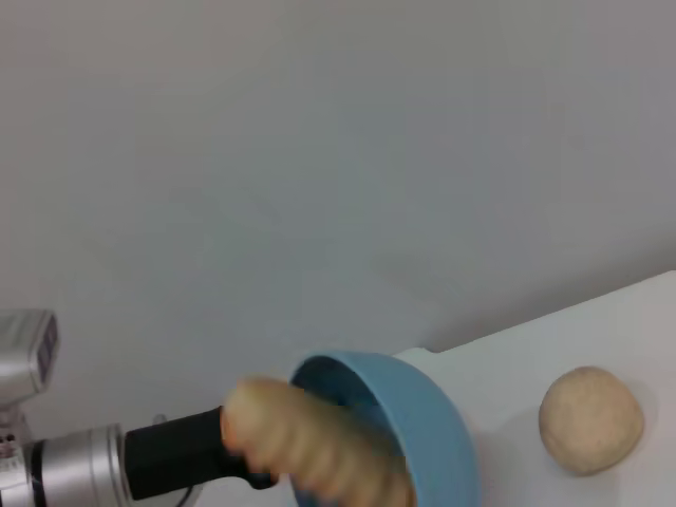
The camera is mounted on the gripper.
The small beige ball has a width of 0.06 m.
